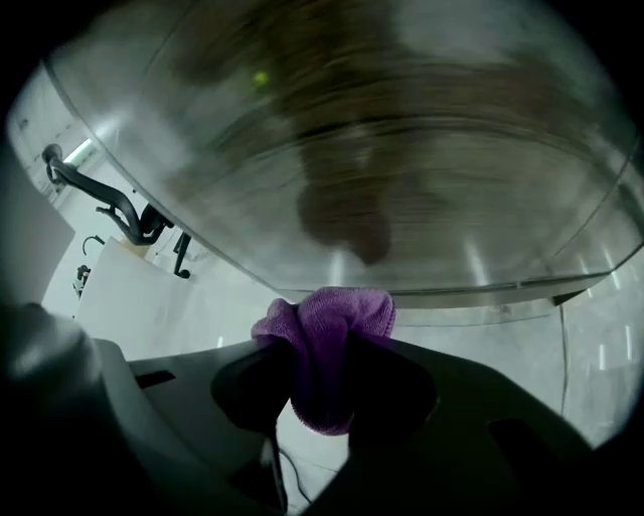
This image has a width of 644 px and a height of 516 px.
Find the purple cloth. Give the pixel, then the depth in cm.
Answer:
[328, 338], 8.6 cm

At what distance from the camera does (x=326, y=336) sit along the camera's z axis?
8.6 centimetres

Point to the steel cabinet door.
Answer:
(403, 152)

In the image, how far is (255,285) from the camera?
56.9 centimetres

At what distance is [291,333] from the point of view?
0.276 ft

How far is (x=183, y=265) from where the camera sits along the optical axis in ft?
2.808

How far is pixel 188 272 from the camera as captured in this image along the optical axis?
0.781 meters

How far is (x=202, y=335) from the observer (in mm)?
557

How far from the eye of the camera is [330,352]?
8.6 centimetres
